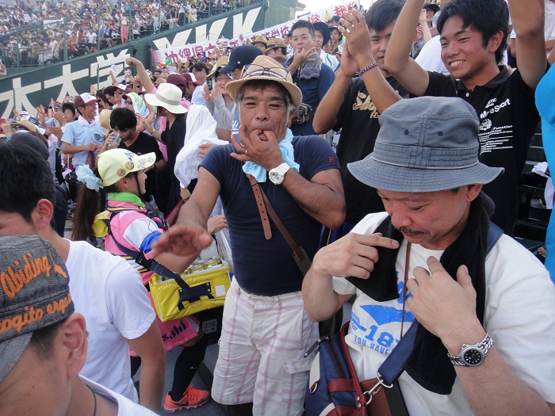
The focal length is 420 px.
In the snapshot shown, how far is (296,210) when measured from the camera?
2164 millimetres

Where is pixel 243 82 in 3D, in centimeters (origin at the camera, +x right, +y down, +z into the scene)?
(-18, -67, 223)

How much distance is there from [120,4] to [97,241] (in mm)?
26417

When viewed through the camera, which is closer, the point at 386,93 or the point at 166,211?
the point at 386,93

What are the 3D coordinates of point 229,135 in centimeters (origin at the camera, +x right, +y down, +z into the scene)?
(-51, -77, 443)

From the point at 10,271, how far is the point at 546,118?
5.95ft

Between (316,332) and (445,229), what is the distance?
1095 mm

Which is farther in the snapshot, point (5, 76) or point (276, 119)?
point (5, 76)

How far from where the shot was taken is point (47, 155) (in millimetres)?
3986

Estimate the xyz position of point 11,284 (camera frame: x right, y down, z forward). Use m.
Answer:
(-0.57, 0.16, 0.90)

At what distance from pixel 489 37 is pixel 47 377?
2.41 meters

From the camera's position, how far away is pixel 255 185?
2133 millimetres

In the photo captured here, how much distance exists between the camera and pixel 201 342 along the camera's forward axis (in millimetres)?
3061

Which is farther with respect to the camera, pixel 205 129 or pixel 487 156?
pixel 205 129

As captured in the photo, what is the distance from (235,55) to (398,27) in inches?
95.4

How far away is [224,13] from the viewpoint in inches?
908

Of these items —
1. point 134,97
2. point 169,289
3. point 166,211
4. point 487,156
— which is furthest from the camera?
point 134,97

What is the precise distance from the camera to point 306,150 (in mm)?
2289

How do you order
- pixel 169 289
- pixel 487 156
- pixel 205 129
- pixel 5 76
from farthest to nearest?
1. pixel 5 76
2. pixel 205 129
3. pixel 169 289
4. pixel 487 156

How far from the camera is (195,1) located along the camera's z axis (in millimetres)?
24094

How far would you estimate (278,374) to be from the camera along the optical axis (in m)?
2.17

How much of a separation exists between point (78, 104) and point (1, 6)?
22737mm

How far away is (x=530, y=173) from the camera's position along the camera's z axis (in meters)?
3.23
